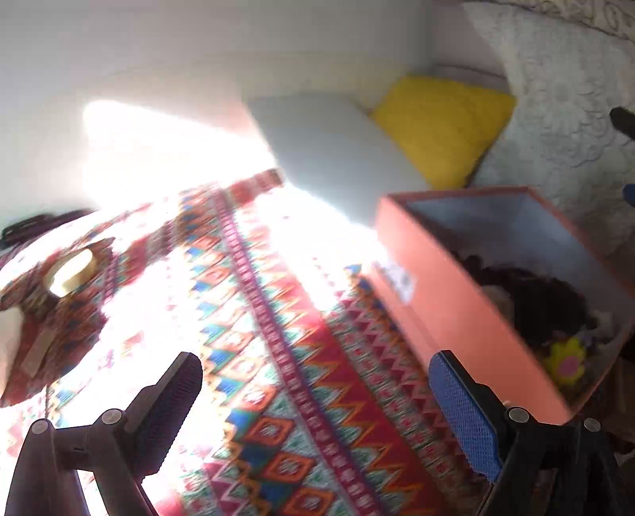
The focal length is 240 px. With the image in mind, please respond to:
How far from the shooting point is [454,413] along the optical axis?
72 mm

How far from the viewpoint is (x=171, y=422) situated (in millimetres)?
66

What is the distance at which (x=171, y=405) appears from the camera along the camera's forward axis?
6.9cm

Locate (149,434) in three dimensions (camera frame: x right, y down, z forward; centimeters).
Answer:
(-5.4, 5.6, 5.3)

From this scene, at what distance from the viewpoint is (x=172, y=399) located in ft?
0.233

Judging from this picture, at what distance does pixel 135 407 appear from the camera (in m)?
0.057

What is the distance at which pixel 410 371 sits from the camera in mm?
272

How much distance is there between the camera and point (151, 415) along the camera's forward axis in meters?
0.058

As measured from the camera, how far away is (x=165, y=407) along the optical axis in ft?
0.217
